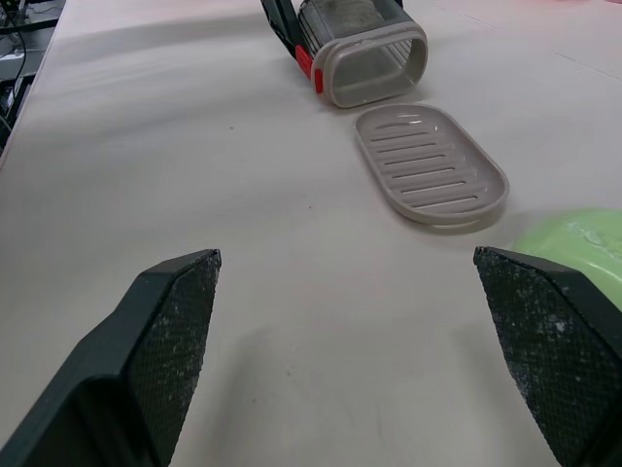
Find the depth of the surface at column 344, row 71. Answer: The camera is 0.238 m from the surface at column 344, row 71.
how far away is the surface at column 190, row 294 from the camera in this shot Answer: Approximately 0.081 m.
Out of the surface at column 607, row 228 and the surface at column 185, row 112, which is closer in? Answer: The surface at column 607, row 228.
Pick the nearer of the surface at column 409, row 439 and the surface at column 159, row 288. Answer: The surface at column 159, row 288 is in front.
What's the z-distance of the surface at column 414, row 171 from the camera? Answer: The camera is 0.189 m from the surface at column 414, row 171.
